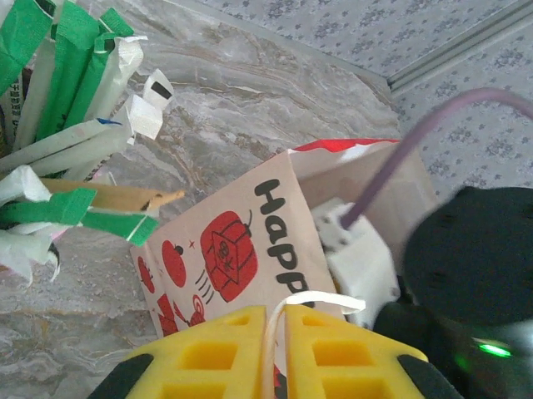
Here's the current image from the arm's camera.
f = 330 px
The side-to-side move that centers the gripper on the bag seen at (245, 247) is 1.7 centimetres left.
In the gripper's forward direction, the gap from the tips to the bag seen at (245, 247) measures 9.2 centimetres.
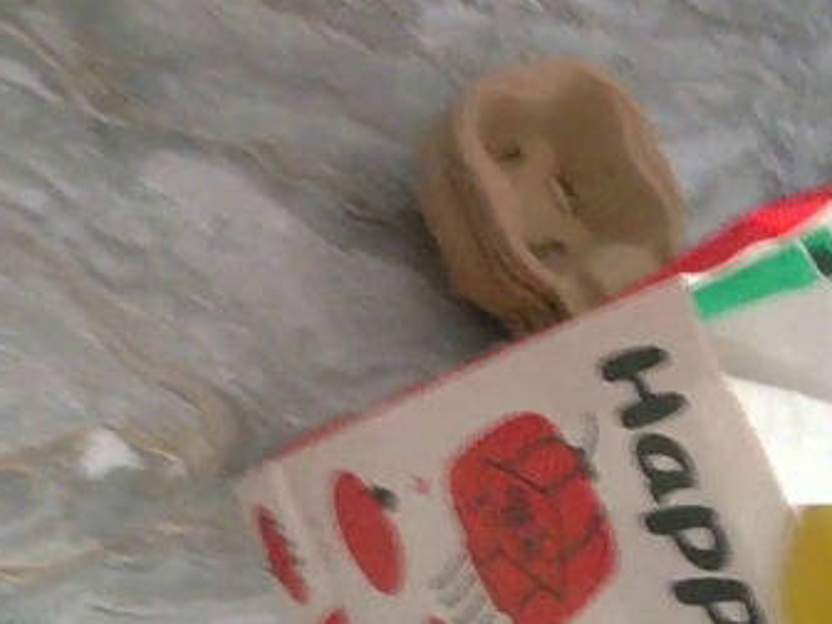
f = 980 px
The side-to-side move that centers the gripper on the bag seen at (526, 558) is 3.8 centimetres right.
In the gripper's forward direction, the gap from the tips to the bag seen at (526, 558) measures 10.2 centimetres.
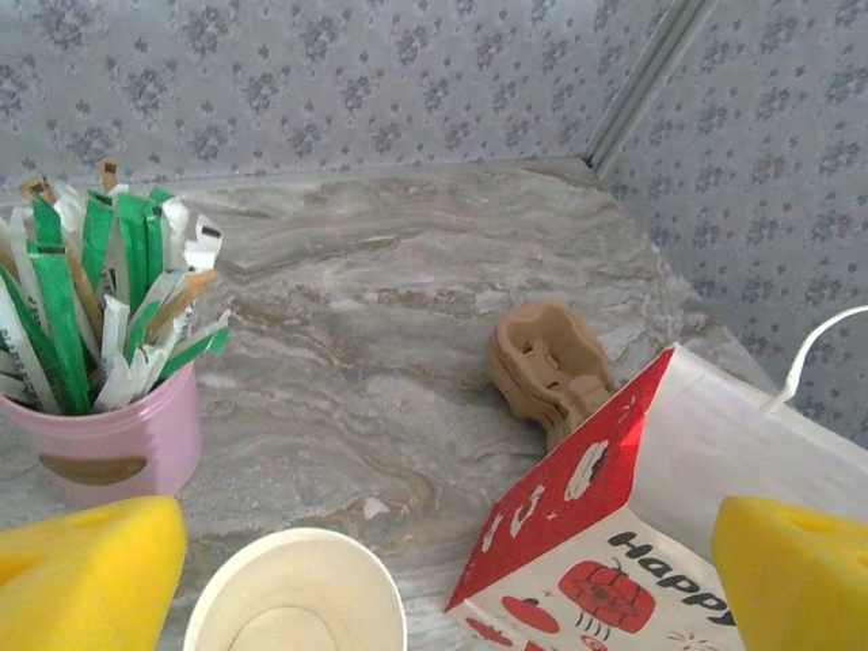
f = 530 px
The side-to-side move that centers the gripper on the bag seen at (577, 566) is 6.6 centimetres right.
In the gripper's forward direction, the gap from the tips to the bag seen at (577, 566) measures 12.0 centimetres.
